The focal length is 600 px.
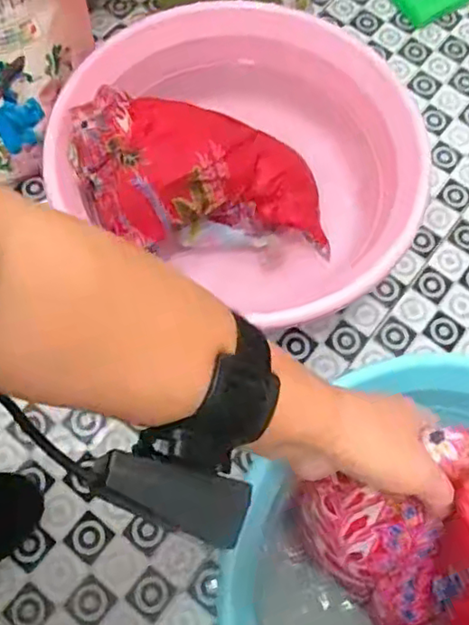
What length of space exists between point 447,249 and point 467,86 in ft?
0.787

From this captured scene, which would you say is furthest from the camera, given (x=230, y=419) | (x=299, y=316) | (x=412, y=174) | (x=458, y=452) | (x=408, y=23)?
(x=408, y=23)

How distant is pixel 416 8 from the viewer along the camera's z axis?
0.784 metres

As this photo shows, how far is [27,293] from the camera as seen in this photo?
0.696 feet

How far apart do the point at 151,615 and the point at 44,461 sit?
16.8 centimetres

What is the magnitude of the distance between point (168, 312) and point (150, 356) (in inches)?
0.76

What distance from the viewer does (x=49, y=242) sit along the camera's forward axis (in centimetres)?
20.9

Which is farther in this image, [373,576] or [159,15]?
[159,15]

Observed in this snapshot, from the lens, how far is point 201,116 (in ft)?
1.797

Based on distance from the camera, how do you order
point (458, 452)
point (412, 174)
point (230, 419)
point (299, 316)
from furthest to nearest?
point (412, 174) → point (299, 316) → point (458, 452) → point (230, 419)

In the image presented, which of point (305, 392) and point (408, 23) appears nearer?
point (305, 392)

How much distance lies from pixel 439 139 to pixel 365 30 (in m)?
0.188

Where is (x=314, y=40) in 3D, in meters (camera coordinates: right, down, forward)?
(0.085, -0.289, 0.622)

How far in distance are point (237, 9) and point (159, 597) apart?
574 millimetres

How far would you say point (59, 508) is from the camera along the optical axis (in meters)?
0.554

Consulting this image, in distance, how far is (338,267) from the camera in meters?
0.613

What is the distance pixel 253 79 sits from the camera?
647 millimetres

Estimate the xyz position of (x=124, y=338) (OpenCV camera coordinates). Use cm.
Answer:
(-4.3, 1.0, 23.6)

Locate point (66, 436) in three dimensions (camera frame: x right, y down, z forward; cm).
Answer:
(-16.1, 11.8, 57.9)

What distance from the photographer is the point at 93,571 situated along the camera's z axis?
53.9cm

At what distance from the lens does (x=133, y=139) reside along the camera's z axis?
518 mm

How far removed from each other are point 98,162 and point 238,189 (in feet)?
0.429
